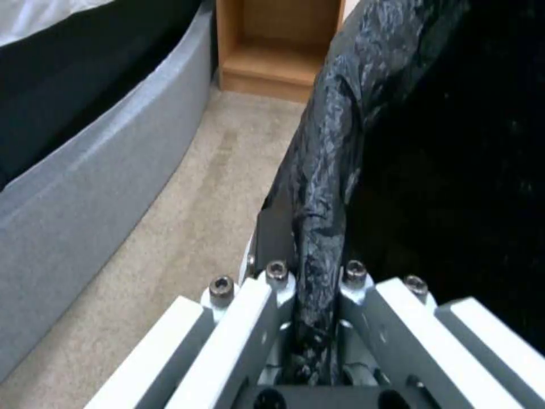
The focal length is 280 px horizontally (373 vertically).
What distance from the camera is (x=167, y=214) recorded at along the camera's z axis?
626mm

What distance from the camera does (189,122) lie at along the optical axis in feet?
2.485

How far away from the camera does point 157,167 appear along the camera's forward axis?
2.081 feet

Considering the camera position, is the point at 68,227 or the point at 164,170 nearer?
the point at 68,227

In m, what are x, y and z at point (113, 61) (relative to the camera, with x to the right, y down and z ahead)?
(-0.299, -0.202, 0.520)

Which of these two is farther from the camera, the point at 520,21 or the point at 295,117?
the point at 295,117

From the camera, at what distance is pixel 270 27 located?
113.2 cm

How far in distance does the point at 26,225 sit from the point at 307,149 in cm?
45.4

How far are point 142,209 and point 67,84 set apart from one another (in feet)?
0.761

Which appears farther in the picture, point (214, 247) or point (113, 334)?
point (214, 247)

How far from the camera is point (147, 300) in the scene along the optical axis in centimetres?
49.9

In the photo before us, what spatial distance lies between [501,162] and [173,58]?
2.264ft

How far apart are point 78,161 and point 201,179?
0.949ft

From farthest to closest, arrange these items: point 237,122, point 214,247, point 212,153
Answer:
point 237,122
point 212,153
point 214,247

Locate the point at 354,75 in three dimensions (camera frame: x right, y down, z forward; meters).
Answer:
(0.032, -0.037, 0.108)

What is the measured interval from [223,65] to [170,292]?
2.168 feet

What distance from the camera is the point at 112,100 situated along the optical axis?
0.530 metres

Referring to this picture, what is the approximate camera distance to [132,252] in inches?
22.02

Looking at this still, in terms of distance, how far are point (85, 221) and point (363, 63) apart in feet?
1.686

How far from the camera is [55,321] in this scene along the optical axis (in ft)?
1.505

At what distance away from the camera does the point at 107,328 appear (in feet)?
1.526

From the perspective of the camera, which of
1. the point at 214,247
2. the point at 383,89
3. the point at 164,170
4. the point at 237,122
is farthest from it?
the point at 237,122

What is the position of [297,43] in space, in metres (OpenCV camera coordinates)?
(0.103, -0.488, 1.125)
